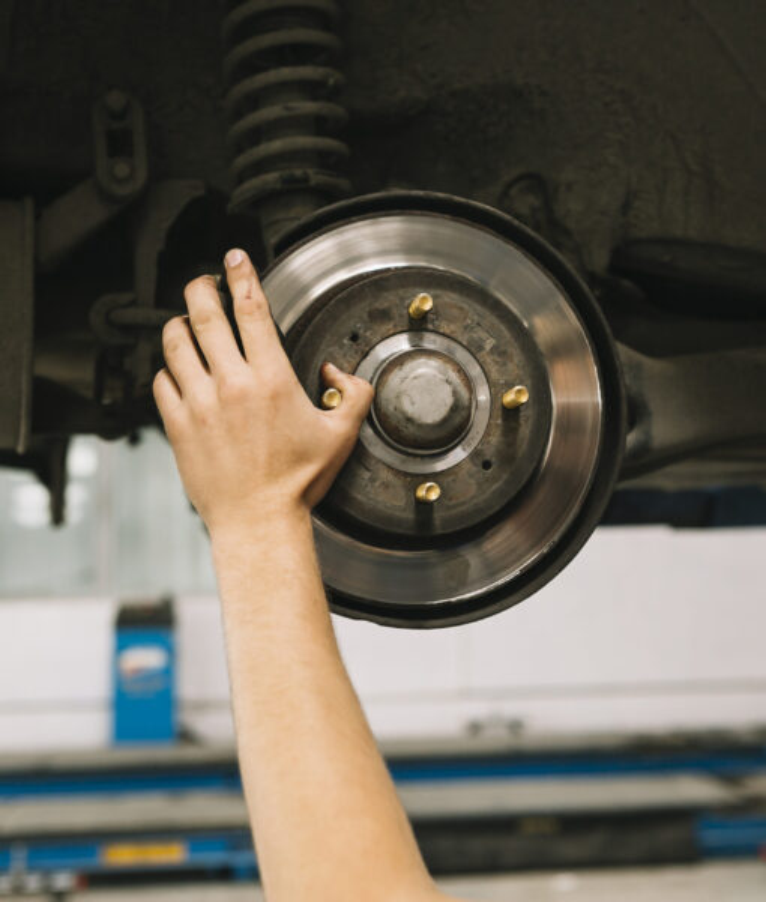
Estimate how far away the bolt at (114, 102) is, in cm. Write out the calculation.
Endpoints: (115, 88), (115, 116)
Actual size ≈ 2.5 cm
Size in the image = 116 − 88 = 28 px
Focal length ≈ 1030 px
Depth = focal length × actual size ÷ size in the image = 1030 × 2.5 ÷ 28 = 92.0 cm
